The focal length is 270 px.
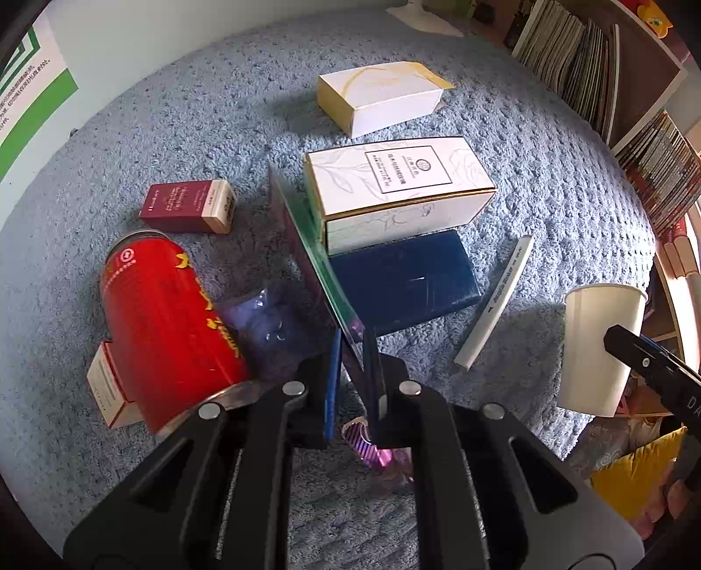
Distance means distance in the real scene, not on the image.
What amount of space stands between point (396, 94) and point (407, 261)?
0.471 ft

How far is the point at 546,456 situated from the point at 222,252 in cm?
19.8

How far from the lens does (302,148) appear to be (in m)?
0.20

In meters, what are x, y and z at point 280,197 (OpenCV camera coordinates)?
(-0.043, -0.047, 0.156)

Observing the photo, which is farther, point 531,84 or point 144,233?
point 531,84

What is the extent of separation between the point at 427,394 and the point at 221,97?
0.32 meters

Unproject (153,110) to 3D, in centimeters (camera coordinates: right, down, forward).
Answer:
(-24.2, -19.9, 21.7)

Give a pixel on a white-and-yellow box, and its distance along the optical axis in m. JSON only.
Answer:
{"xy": [381, 96], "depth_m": 0.184}

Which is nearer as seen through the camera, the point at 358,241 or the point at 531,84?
the point at 358,241

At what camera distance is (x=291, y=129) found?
20.8cm

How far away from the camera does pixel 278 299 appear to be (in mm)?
148

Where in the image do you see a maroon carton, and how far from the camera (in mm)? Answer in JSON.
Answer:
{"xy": [188, 205], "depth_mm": 150}

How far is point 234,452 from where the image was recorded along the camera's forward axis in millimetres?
62

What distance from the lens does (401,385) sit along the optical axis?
0.08 meters

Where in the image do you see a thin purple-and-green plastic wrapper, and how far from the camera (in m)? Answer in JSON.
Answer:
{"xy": [315, 267], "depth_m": 0.136}

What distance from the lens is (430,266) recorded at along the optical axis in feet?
0.52

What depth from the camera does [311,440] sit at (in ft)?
0.21

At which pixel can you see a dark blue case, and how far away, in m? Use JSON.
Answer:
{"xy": [407, 280], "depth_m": 0.155}

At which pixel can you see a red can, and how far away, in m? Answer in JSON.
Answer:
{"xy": [162, 333], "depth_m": 0.092}

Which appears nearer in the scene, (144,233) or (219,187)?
(144,233)

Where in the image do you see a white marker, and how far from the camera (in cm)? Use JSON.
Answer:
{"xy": [495, 302], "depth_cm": 16.5}

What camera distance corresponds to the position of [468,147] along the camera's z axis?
6.06 inches

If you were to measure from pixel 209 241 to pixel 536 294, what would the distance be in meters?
0.25
